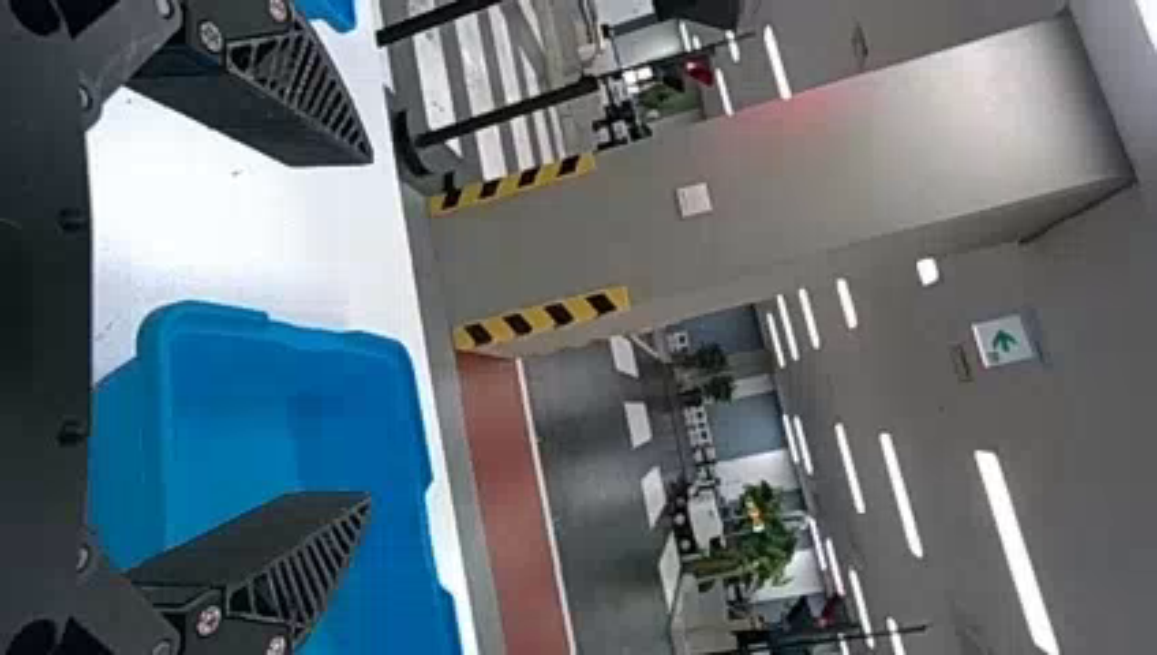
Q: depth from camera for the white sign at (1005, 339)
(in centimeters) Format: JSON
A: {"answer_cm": 297.7}
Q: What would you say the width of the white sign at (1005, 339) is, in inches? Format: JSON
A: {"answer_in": 9.8}
